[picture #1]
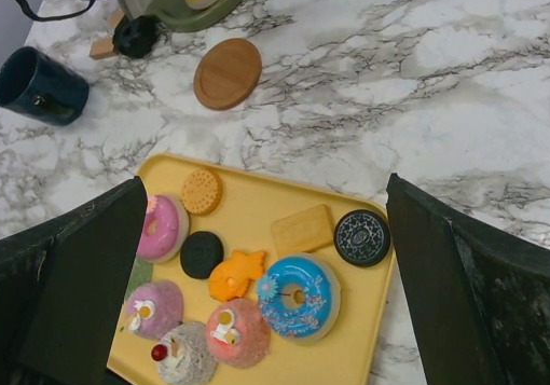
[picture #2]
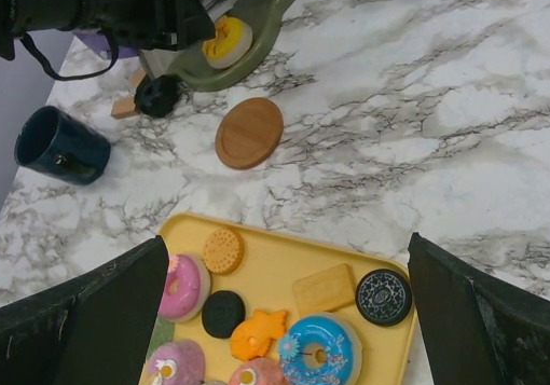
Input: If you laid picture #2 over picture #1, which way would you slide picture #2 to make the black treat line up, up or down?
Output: Up
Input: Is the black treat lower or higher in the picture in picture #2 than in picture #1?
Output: Lower
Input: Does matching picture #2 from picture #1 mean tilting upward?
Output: Yes
